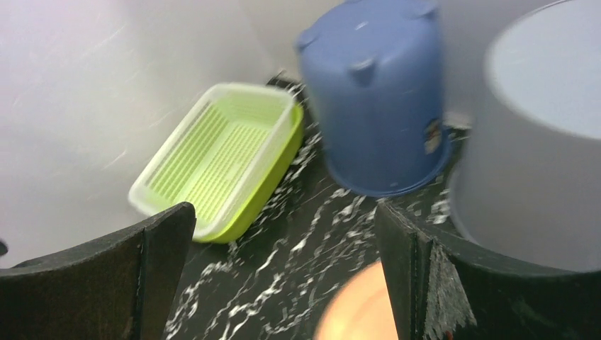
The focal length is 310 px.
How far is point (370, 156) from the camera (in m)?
0.486
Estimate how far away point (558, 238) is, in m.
0.349
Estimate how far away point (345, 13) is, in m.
0.441
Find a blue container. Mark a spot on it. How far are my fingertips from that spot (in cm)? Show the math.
Where the fingertips would meet: pixel (283, 208), depth ≈ 14.9 cm
Blue container: pixel (368, 49), depth ≈ 38.0 cm
Forward = object depth − fingertip depth = 38.0 − 14.9 = 23.1 cm
Right of the fingertips ≈ 9.2 cm
Down from the fingertips ≈ -17.1 cm
Straight-line distance = √(forward² + right² + down²) = √(23.1² + 9.2² + (-17.1)²) = 30.2 cm
